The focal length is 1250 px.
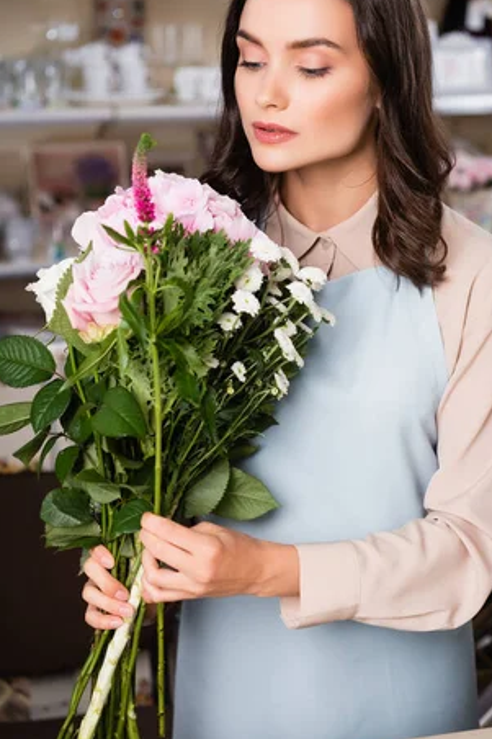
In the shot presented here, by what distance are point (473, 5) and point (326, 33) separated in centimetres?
304

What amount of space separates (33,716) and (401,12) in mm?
1409

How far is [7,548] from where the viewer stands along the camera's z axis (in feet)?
6.27

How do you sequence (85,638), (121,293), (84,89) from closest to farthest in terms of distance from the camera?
(121,293) < (85,638) < (84,89)

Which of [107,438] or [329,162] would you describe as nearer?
[107,438]

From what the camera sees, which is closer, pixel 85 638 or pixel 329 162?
pixel 329 162

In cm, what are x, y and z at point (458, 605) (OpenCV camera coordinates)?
(19, 22, 115)

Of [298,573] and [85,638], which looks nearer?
[298,573]

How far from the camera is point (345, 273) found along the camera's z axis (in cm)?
126

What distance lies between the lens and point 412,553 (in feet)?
3.64

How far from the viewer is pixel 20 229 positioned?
3.74m

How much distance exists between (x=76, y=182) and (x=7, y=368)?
3012mm

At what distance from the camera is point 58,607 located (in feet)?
6.28

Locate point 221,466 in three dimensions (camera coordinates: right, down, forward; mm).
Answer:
(-21, 84, 1083)

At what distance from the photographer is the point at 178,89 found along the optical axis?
12.6 ft

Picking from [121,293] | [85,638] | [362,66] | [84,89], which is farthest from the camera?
[84,89]

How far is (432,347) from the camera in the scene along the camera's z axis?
46.9 inches

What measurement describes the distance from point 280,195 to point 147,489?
0.41 metres

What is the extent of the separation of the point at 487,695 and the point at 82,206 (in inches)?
93.1

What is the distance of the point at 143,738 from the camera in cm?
187

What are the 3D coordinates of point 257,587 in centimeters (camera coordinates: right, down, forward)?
(1, 18, 106)

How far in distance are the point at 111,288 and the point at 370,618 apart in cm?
39

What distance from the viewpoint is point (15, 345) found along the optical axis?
3.39 ft
